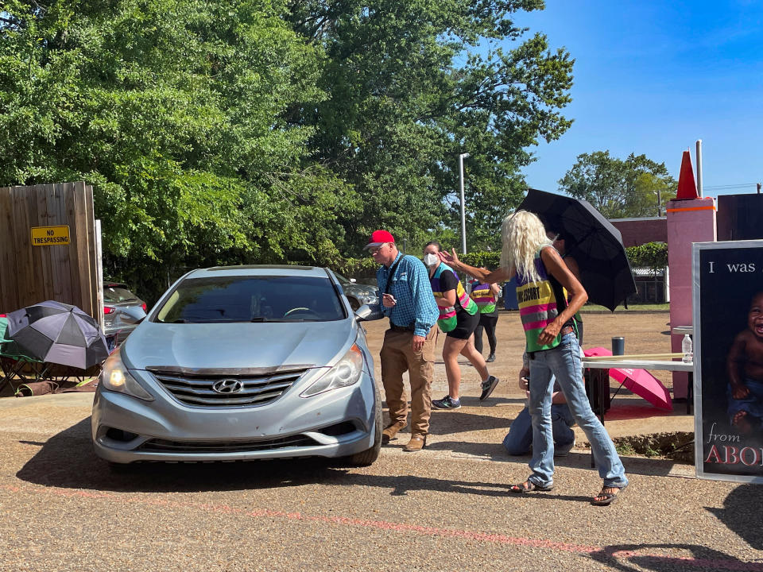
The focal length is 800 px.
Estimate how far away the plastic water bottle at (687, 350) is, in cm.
630.9
